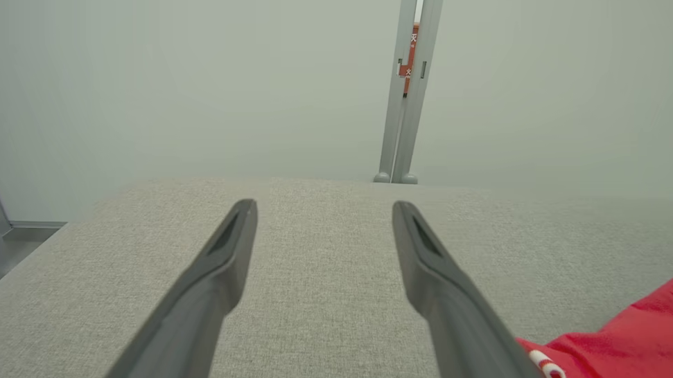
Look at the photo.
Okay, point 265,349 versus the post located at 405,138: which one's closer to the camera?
Point 265,349.
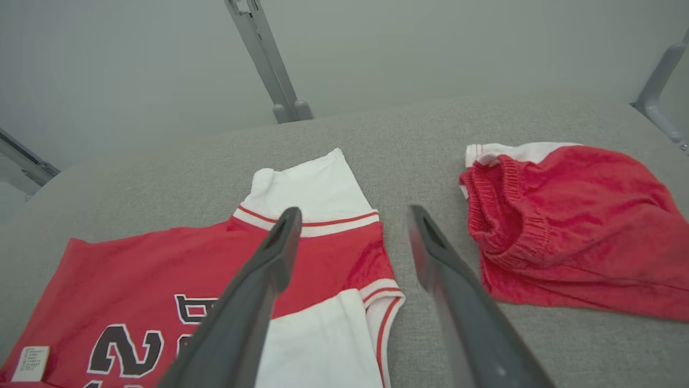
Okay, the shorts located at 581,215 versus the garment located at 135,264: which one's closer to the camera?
The shorts.
